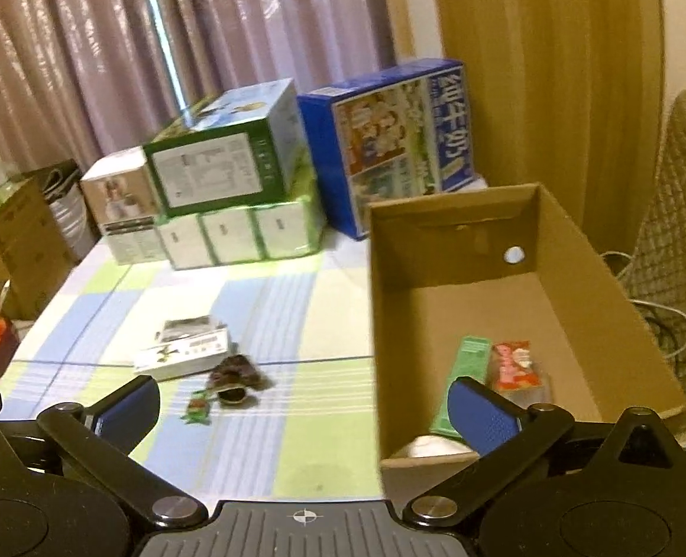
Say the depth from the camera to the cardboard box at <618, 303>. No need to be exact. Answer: The camera sees the cardboard box at <618, 303> at a depth of 0.33 m.
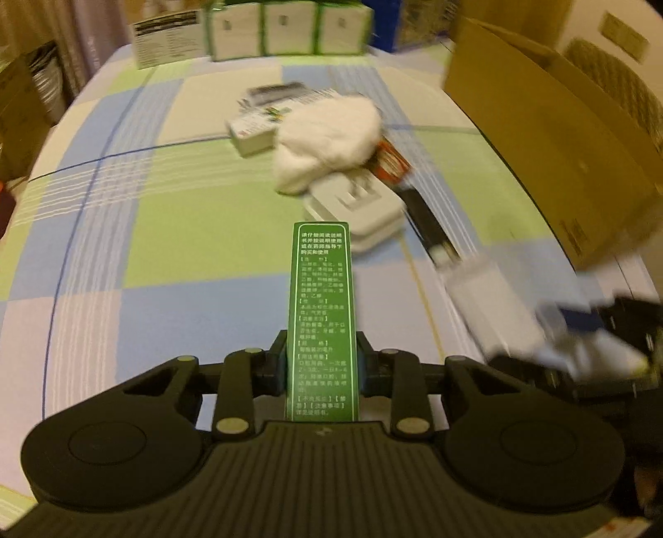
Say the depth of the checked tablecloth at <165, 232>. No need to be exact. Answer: The camera sees the checked tablecloth at <165, 232> at a depth of 0.23 m.
